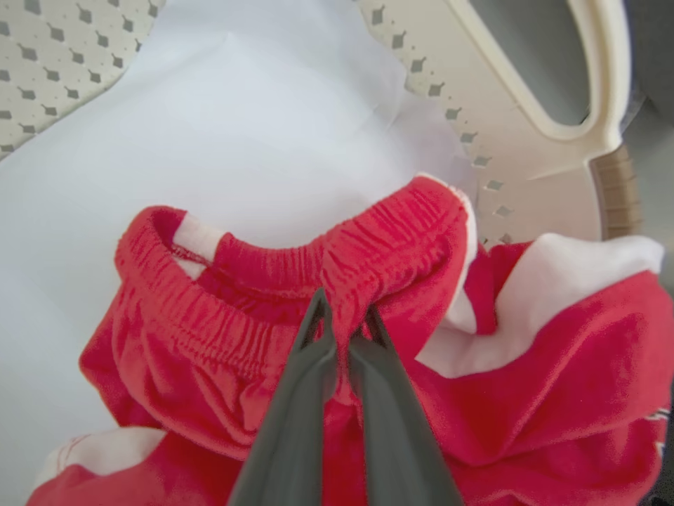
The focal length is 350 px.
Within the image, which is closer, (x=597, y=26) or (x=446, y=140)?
(x=597, y=26)

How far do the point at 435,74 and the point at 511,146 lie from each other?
0.145 feet

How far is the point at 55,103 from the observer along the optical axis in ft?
0.411

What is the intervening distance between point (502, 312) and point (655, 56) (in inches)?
10.85

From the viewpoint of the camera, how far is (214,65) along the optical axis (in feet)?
0.505

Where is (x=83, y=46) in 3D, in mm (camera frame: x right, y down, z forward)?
(-91, -74, 116)

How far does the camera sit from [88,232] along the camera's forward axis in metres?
0.156

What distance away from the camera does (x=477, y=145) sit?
156mm

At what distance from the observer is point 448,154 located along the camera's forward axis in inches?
6.79

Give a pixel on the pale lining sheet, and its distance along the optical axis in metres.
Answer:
(201, 141), 0.161 metres

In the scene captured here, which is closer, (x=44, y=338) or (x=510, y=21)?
(x=510, y=21)

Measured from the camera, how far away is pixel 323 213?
188 mm

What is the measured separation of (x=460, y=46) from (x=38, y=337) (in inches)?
8.73

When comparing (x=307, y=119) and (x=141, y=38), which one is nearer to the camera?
(x=141, y=38)

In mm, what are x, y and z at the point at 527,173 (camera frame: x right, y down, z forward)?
(81, -34, 146)

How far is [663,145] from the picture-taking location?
0.319m

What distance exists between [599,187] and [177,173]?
179 mm

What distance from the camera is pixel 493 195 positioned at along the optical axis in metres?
0.166

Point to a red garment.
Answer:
[222,344]
